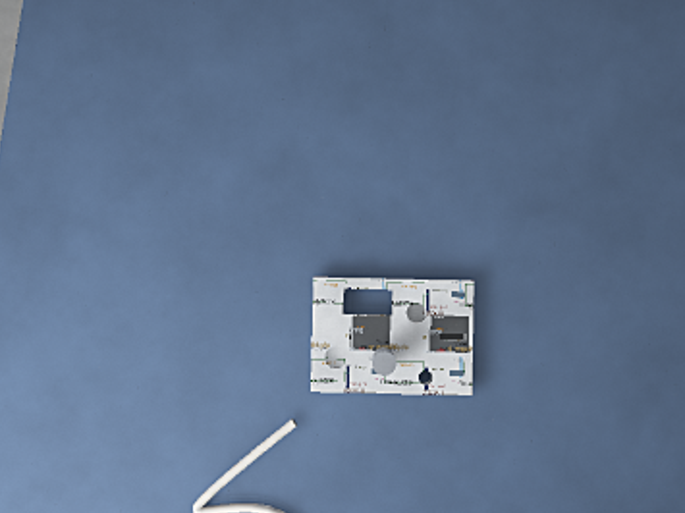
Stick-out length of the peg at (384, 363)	1.2 in
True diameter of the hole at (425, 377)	0.4 in
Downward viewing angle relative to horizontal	86 deg
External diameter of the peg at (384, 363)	0.7 in
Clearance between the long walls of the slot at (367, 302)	0.8 in
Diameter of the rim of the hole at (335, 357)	0.7 in
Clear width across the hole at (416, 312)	0.6 in
